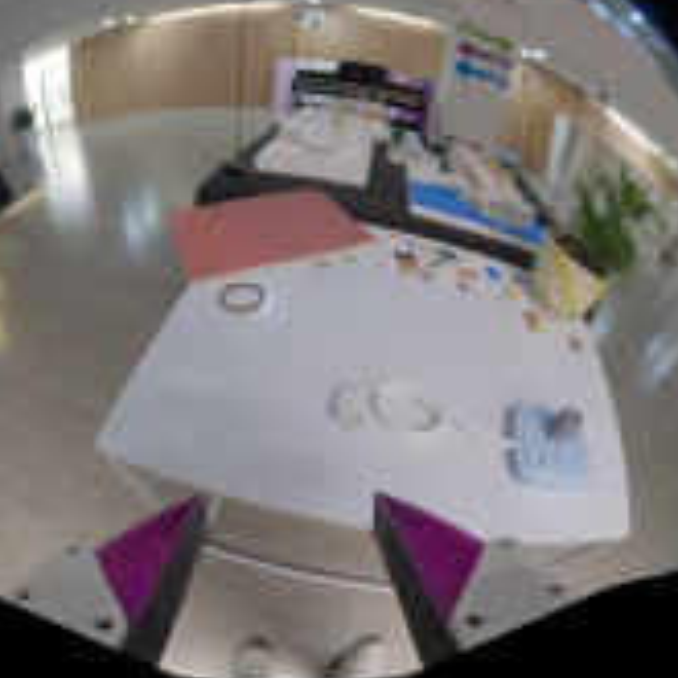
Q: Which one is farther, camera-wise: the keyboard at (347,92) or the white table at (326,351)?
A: The more distant is the keyboard.
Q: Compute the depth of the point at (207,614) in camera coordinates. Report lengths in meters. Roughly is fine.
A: It's 0.81 meters away.
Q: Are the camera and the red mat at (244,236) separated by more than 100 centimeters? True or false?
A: false
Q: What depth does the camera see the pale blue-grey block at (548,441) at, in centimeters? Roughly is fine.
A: Approximately 42 centimeters.
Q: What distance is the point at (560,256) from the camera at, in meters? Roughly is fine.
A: 0.58 meters or so.
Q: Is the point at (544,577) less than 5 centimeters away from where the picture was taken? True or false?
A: false
